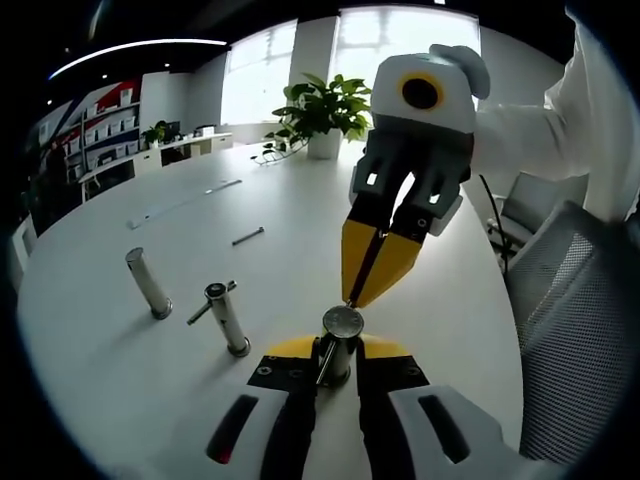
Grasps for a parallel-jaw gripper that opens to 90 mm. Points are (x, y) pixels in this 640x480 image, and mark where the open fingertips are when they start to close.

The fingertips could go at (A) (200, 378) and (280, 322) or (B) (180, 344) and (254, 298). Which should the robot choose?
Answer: B

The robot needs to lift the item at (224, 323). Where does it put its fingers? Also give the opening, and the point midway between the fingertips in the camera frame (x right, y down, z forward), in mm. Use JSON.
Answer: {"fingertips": [[172, 355], [271, 298]], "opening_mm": 82, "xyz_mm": [-71, 53, 115]}

